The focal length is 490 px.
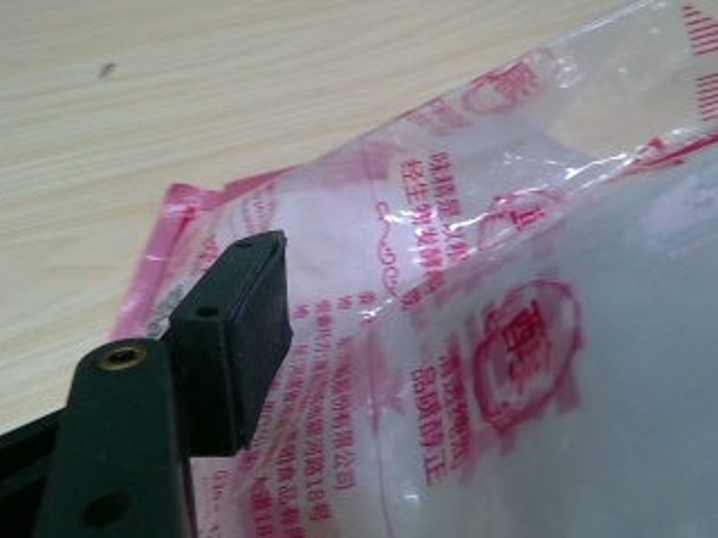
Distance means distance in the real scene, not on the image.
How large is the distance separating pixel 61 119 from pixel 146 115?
41 millimetres

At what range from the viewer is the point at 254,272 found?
8.2 centimetres

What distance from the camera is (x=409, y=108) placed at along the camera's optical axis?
24.7cm

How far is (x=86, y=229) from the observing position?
0.205m

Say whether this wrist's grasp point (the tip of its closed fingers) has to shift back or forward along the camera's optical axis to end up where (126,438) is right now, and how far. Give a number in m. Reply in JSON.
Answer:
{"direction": "back", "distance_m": 0.057}

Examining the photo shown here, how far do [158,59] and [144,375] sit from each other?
26.9cm

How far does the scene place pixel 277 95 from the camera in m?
0.258

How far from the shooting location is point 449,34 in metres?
0.292

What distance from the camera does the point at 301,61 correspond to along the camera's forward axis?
27.6cm

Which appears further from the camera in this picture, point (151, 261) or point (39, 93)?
point (39, 93)

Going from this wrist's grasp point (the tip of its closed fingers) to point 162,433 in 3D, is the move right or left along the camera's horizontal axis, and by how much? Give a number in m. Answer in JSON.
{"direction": "left", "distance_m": 0.038}

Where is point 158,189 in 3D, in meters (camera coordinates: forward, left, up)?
(0.218, 0.087, 0.035)

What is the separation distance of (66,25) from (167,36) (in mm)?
66

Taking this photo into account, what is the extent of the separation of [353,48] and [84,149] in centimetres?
15.3

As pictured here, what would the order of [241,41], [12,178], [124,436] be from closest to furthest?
[124,436] < [12,178] < [241,41]

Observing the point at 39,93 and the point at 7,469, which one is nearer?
the point at 7,469

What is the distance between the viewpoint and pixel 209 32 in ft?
0.974

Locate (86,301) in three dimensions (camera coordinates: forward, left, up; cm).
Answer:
(18.4, 10.0, -1.2)

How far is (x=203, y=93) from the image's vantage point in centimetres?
26.1

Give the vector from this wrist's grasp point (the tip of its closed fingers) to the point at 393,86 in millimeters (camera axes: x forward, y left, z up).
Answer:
(150, -2, 100)

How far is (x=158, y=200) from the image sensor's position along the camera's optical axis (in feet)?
0.701

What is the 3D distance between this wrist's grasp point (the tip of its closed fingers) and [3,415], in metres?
0.144

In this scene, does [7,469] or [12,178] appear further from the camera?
[12,178]

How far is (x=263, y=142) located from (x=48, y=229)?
0.097 meters

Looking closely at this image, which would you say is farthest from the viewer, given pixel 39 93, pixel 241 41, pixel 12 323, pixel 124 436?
pixel 241 41

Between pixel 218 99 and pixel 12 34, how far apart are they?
5.84 inches

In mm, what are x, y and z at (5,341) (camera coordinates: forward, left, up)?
(175, 122, -25)
